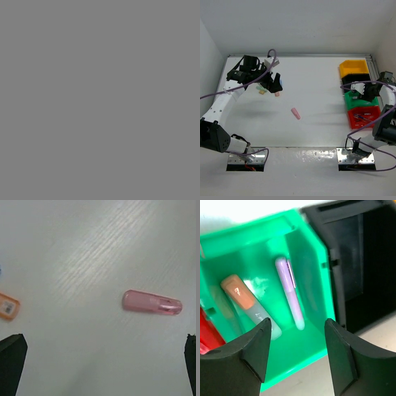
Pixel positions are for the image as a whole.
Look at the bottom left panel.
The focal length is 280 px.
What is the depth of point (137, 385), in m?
0.39
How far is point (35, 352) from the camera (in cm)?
36.0
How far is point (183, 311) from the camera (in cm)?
40.6
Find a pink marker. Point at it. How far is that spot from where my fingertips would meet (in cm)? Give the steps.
Where the fingertips would meet: at (102, 341), depth ≈ 14.9 cm
Pink marker: at (152, 302), depth ≈ 38.7 cm
Ahead = object depth - fingertip depth = 38.7 - 14.9 = 23.8 cm
Right of the fingertips ≈ 5.8 cm
Down from the fingertips ≈ -2.3 cm
Distance = sqrt(ahead^2 + right^2 + down^2) = sqrt(23.8^2 + 5.8^2 + (-2.3)^2) = 24.6 cm
